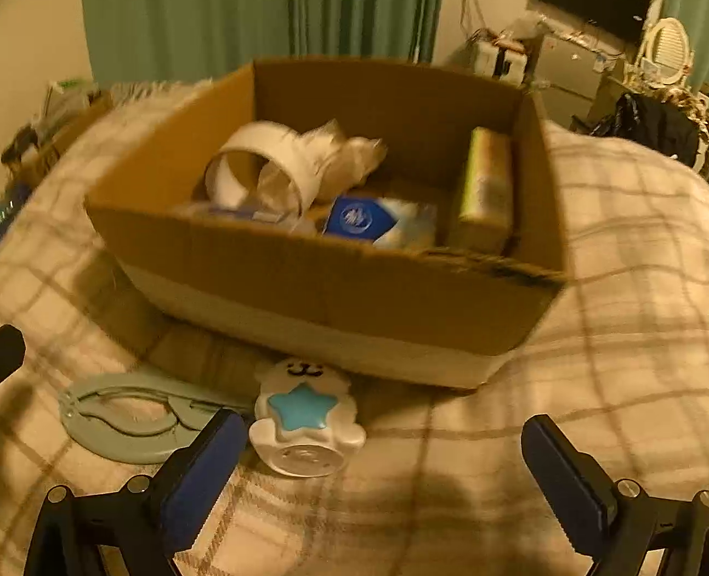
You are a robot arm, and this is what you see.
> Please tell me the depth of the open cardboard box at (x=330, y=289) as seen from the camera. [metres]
0.114 metres.
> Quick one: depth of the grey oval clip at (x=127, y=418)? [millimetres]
143 millimetres.
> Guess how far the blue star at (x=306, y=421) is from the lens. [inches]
5.2 inches.
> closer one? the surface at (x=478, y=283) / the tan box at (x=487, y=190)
The surface at (x=478, y=283).
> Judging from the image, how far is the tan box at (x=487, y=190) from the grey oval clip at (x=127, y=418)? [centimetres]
22.8 centimetres.
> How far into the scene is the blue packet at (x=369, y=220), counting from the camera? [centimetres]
21.7 centimetres.
